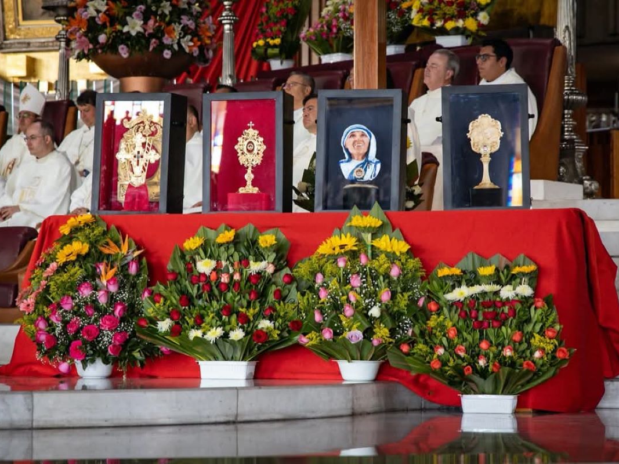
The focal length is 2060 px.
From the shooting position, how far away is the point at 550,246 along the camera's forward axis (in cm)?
585

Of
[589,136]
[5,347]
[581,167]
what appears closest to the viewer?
[5,347]

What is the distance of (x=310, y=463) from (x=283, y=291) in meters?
1.87

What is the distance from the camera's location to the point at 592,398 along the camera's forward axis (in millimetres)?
6082

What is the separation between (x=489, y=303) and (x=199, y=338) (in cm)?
88

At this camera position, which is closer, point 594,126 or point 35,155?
point 35,155

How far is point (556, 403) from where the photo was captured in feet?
19.3

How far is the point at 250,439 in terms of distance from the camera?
500 cm

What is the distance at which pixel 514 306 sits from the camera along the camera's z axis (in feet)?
18.8

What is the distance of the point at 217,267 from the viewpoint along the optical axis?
6.09 m

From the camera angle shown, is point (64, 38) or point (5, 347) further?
point (64, 38)

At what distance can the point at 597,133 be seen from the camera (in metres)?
15.7

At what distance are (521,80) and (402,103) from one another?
347 centimetres

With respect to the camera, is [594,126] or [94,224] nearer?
[94,224]

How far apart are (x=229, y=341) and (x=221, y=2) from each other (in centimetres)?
640

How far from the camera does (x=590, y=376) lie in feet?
19.8

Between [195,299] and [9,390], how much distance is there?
2.41 ft

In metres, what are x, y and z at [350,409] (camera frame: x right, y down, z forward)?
(0.11, 0.50, 5.77)

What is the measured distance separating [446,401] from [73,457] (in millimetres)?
1767

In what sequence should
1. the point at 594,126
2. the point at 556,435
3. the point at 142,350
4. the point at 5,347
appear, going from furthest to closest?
the point at 594,126
the point at 5,347
the point at 142,350
the point at 556,435

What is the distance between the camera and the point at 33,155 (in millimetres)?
11411

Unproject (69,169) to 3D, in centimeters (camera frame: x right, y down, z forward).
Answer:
(-130, -34, 1111)

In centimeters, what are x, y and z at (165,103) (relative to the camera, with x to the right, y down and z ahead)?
(-46, -41, 660)
